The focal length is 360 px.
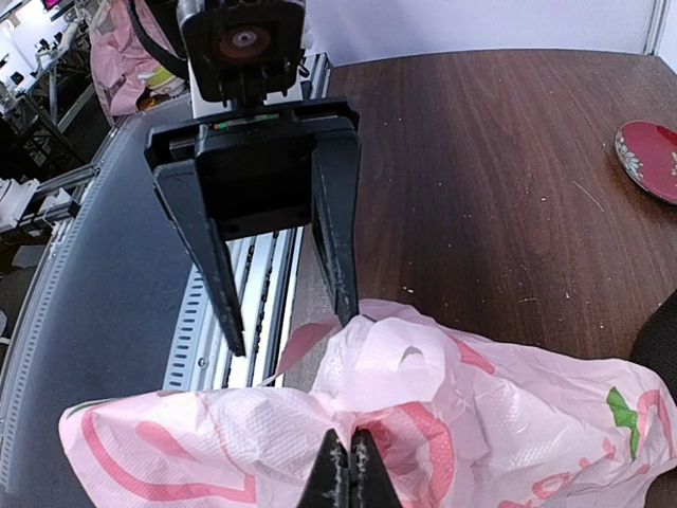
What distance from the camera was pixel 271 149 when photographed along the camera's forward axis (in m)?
0.14

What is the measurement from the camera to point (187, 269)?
0.44 m

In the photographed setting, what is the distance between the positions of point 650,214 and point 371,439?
0.44 metres

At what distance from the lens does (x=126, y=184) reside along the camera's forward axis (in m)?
0.59

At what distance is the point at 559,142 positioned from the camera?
0.41 meters

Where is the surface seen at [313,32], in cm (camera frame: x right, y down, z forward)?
(-5.8, -42.6, 60.8)

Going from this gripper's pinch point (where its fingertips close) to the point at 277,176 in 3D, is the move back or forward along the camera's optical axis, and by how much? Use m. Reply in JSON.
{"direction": "forward", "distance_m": 0.067}

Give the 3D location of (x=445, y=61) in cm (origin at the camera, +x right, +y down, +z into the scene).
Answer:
(18.1, -33.5, 55.8)

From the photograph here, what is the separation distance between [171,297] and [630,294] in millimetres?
530

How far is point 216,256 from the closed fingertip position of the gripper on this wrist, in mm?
80

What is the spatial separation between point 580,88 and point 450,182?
12.52 inches

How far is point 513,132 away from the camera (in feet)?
1.42

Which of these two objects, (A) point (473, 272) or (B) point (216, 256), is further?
(A) point (473, 272)

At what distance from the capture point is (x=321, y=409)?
93 mm

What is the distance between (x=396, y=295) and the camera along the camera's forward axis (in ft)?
1.16

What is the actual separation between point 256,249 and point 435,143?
0.27 metres

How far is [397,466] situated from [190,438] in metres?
0.06

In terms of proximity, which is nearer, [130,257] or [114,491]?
[114,491]

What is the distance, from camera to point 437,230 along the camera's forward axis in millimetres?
382

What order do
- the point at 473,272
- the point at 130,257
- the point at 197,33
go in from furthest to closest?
the point at 130,257, the point at 473,272, the point at 197,33

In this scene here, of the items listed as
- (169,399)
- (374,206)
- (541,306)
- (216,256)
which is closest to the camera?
(169,399)

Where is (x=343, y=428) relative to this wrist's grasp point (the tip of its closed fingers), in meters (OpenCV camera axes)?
(-0.002, -0.010, -0.009)

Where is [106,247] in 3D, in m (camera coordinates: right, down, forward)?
(-0.397, -0.008, 0.510)

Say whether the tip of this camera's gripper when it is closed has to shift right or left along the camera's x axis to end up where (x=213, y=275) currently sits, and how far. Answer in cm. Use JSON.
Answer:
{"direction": "left", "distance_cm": 4.9}

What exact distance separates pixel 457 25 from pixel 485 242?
0.47m

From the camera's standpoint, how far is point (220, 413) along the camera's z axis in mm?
94

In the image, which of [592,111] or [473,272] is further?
[592,111]
